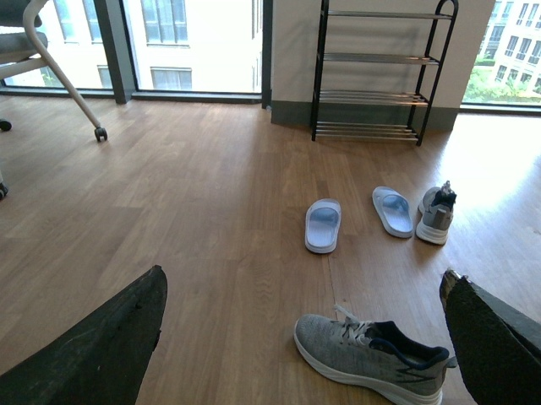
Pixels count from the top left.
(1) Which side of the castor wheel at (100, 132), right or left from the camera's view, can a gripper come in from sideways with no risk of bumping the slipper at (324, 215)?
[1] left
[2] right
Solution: 1
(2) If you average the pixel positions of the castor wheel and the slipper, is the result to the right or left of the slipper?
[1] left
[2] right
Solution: 1
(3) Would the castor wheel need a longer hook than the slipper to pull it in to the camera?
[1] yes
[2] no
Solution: 1
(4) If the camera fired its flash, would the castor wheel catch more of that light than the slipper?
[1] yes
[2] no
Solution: 2
